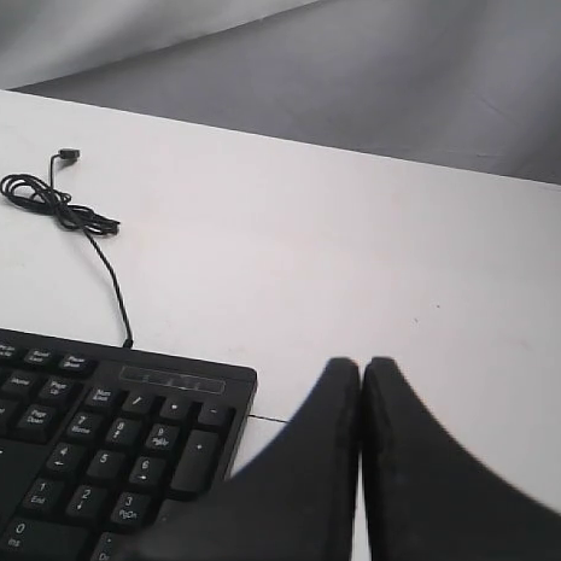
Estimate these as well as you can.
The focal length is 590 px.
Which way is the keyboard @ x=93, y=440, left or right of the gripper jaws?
left
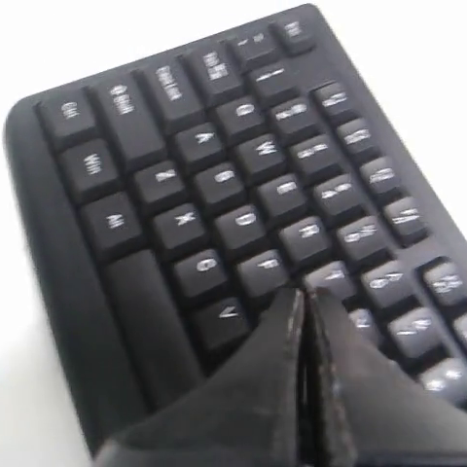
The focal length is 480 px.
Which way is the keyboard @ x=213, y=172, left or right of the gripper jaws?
left
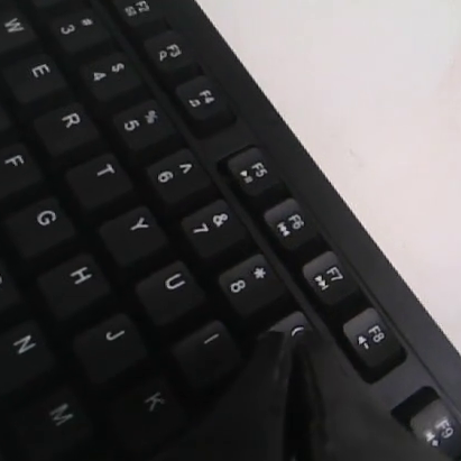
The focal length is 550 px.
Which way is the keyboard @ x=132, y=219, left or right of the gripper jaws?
left
